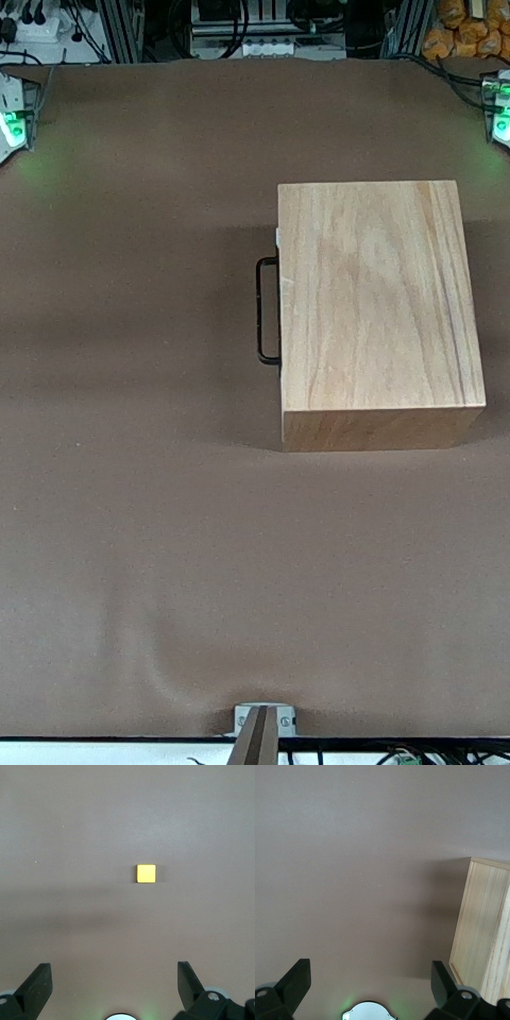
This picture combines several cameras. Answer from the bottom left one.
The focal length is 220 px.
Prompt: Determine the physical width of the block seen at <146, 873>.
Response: 5.4 cm

